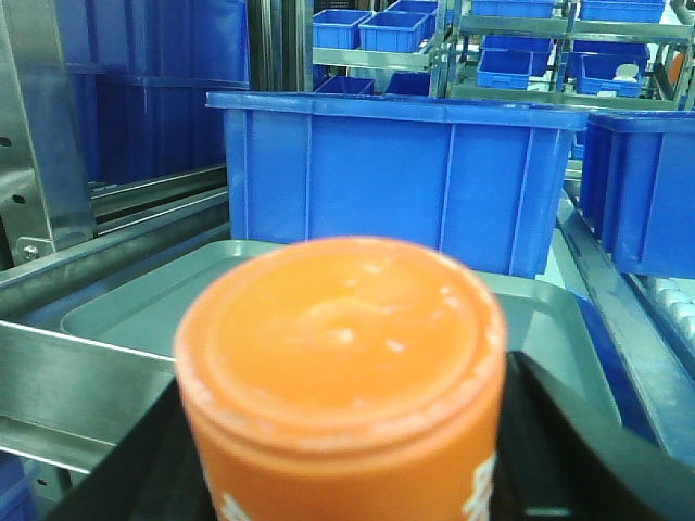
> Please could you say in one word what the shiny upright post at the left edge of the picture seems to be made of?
Metal
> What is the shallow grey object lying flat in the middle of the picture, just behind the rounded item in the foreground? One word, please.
Tray
> Which object has the greater depth, the point at (342, 370) or the blue bin at (391, 179)?
The blue bin.
> Estimate the camera's range to the shallow silver tray at (142, 299). Give it in centimeters.
Roughly 43.5 cm.
> Length of the straight line joining the blue bin at (391, 179) and the shallow silver tray at (142, 299), in centimeters?
Roughly 24.8 cm.
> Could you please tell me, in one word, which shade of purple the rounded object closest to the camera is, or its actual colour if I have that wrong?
Orange
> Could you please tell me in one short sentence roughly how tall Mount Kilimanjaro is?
Mount Kilimanjaro is about 5,895 metres tall.
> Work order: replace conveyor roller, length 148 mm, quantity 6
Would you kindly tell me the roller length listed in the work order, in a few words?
148 mm
